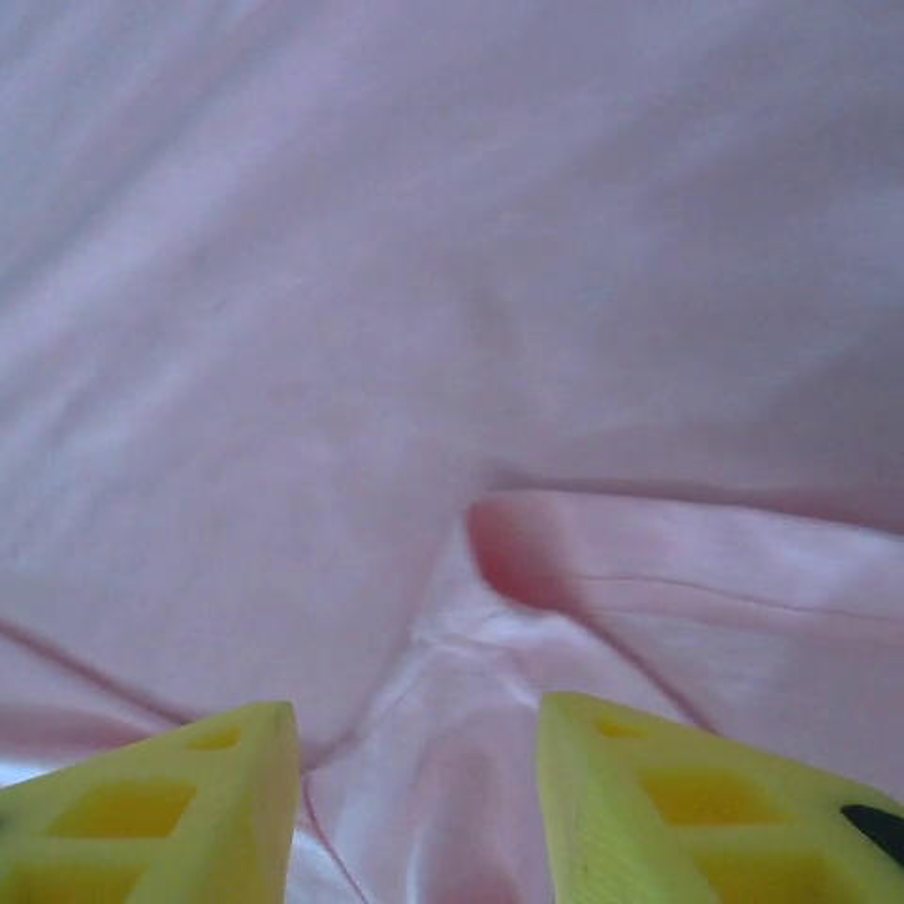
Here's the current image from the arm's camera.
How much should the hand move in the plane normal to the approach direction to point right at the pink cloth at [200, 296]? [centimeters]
left: 5.1 / up: 3.0

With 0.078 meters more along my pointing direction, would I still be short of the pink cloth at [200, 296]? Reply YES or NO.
YES

